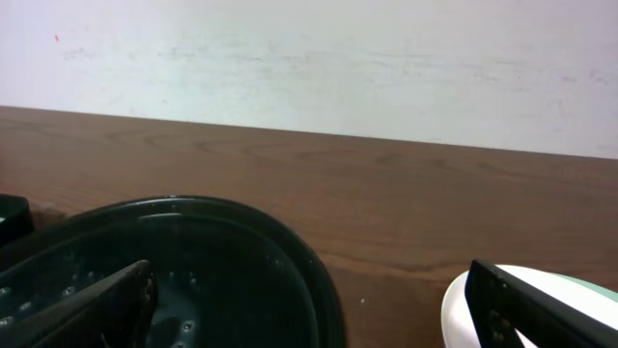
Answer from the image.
[request] The surface at 463,137 is how far from the camera? Report lengths in millimetres.
[reply] 538mm
[request] Tell me how far it is between the surface at 463,137 and the surface at 172,140. Report lengths in millimetres.
[reply] 526mm
[request] Please compute the straight-line distance between the surface at 428,89 and the surface at 404,96. Report lengths in millimetres.
[reply] 39mm
[request] Which is closer to the camera if you compare the surface at 278,130 and the surface at 601,295?
[reply] The surface at 601,295
